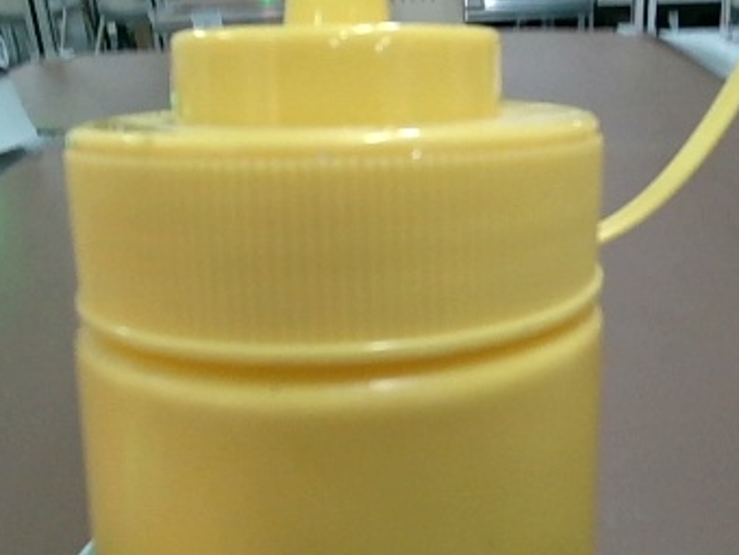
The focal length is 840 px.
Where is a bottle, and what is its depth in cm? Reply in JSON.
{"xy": [335, 438], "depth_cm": 7.2}
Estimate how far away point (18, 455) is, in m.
0.46
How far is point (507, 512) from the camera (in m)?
0.08
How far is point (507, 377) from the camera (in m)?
0.08
